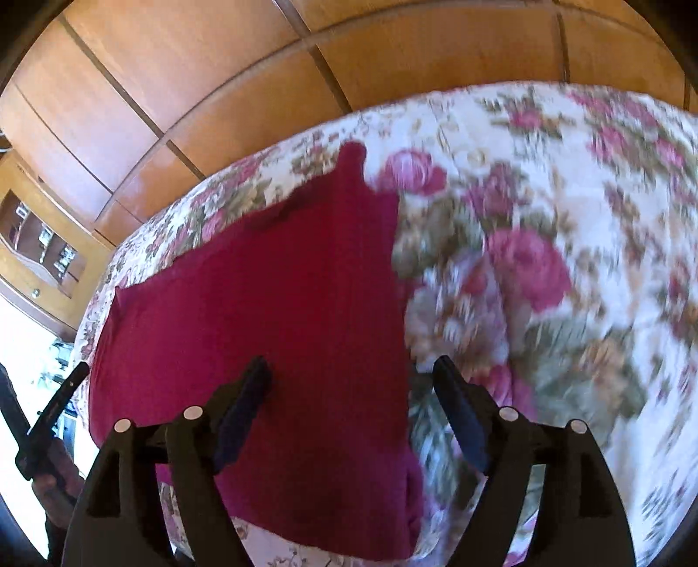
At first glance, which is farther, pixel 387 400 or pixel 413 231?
pixel 413 231

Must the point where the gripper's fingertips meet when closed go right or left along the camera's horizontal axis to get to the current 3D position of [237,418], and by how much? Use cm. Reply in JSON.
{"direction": "left", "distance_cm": 4.2}

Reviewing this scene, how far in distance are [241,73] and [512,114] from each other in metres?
0.424

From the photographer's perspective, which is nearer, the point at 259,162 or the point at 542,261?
the point at 542,261

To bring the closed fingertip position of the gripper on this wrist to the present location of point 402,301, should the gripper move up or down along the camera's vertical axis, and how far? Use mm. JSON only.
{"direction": "up", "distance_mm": 31}

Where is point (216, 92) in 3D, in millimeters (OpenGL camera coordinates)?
(-246, 372, -350)

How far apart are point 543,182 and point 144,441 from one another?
0.268 m

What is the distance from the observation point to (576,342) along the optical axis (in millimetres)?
99

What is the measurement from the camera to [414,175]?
0.677 ft

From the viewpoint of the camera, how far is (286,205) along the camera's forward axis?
0.236 m

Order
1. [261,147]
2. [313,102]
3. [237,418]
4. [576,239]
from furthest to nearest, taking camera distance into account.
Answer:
[261,147]
[313,102]
[576,239]
[237,418]

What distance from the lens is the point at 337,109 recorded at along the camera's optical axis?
0.388 metres

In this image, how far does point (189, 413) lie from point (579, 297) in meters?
0.187

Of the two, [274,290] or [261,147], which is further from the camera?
[261,147]

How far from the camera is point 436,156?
20.7 centimetres

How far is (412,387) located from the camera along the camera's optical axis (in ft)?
0.427

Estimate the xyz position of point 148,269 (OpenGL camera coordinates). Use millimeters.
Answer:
(-373, 43, -398)

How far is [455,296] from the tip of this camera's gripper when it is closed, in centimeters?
7.0

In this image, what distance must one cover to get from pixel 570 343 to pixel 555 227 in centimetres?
7.9

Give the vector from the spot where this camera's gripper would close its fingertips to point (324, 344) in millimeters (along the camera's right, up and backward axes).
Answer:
(-14, 8, -17)

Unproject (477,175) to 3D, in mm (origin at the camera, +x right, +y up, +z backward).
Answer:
(101, 92, -180)

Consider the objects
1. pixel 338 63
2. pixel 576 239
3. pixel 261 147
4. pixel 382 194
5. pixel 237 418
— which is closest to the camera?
pixel 237 418

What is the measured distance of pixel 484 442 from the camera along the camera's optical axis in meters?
0.063

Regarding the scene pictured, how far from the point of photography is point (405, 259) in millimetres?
170

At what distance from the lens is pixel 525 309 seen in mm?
121

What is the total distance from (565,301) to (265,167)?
1.223ft

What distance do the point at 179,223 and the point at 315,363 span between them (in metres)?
0.424
